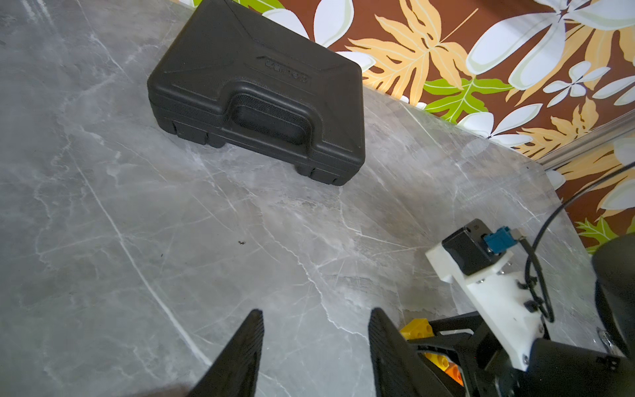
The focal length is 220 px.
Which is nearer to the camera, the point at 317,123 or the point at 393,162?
the point at 317,123

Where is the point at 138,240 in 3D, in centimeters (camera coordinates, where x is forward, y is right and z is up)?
(19.8, -15.8, -3.7)

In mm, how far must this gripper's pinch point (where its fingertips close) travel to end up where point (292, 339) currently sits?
142

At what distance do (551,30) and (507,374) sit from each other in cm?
53.8

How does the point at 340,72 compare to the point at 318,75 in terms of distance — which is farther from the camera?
the point at 340,72

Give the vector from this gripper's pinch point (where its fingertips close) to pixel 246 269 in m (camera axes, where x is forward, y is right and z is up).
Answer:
(0.127, -0.069, -0.018)

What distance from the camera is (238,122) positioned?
24.1 cm

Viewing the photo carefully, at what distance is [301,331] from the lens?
0.715 ft

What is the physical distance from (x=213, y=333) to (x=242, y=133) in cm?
17.9

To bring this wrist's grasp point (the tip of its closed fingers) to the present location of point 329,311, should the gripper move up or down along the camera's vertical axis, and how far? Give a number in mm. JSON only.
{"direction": "down", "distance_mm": 64}

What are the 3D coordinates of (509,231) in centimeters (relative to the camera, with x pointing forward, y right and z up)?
(16.2, 14.1, -2.4)

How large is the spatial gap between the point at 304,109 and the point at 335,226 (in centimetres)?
13.7

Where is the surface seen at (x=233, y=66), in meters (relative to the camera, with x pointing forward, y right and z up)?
(0.240, -0.089, 0.131)

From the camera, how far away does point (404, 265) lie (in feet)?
0.981

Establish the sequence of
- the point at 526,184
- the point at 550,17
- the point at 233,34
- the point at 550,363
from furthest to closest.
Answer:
the point at 526,184 → the point at 550,17 → the point at 233,34 → the point at 550,363

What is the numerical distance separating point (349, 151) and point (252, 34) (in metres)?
0.183

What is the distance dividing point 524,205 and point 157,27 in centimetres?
74.6

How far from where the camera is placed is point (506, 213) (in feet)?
1.480

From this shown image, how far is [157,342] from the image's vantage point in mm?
175

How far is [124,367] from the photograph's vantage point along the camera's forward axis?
163 mm

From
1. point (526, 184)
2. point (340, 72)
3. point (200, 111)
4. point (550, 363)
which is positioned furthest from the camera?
point (526, 184)

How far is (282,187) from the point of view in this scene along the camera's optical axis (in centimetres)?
27.7

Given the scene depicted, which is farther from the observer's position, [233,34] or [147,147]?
[233,34]

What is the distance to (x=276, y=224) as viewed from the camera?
25.4cm

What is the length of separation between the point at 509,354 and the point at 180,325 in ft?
0.820

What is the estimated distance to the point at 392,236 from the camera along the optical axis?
31.2 cm

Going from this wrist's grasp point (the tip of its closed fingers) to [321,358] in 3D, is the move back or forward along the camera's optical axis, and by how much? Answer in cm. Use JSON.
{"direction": "forward", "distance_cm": 11.9}
